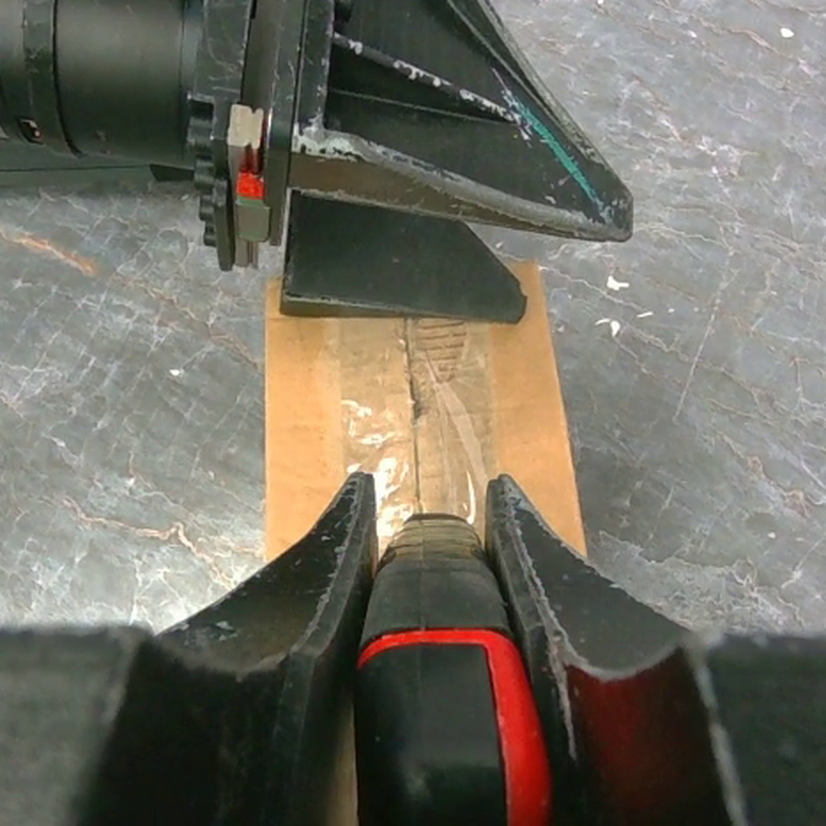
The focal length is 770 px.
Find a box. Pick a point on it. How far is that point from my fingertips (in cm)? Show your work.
Where the fingertips would meet: at (435, 490), depth ~ 15.0 cm
Box: at (413, 400), depth ~ 24.5 cm
Forward = object depth - fingertip depth = 24.5 - 15.0 = 9.5 cm
Right of the fingertips ~ -0.8 cm
Down from the fingertips ~ -1.8 cm
Distance = sqrt(forward**2 + right**2 + down**2) = sqrt(9.5**2 + (-0.8)**2 + (-1.8)**2) = 9.7 cm
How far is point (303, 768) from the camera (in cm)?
6.4
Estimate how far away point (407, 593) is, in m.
0.100
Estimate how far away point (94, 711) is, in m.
0.034
